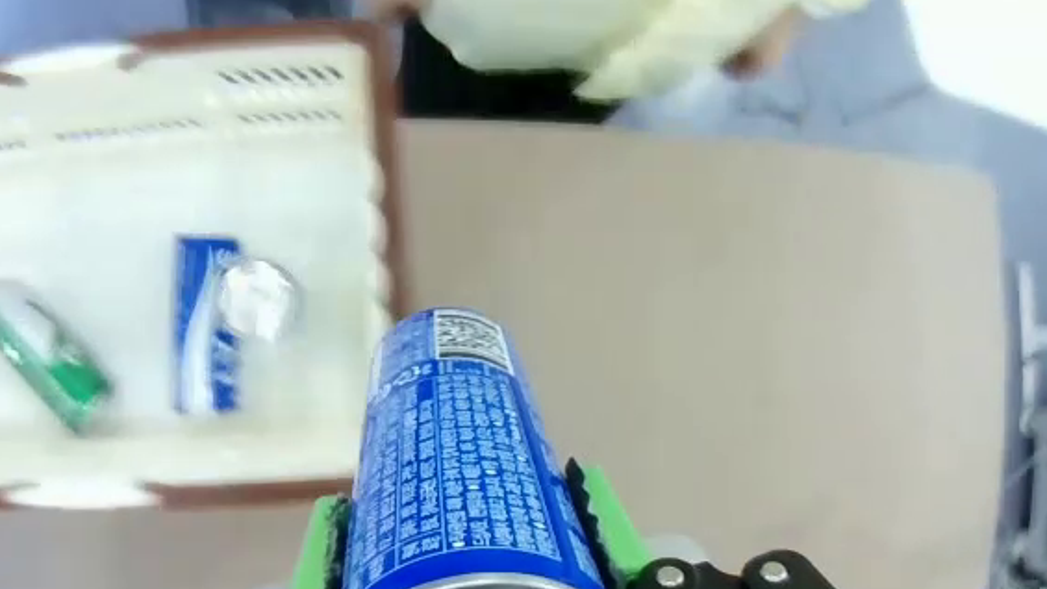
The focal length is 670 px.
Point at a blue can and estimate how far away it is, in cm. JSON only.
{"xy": [464, 506], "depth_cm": 11.6}
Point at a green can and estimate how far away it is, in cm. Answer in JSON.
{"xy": [41, 363], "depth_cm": 43.2}
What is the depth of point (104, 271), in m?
0.49
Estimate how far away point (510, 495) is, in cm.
12.1
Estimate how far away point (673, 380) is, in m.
0.60
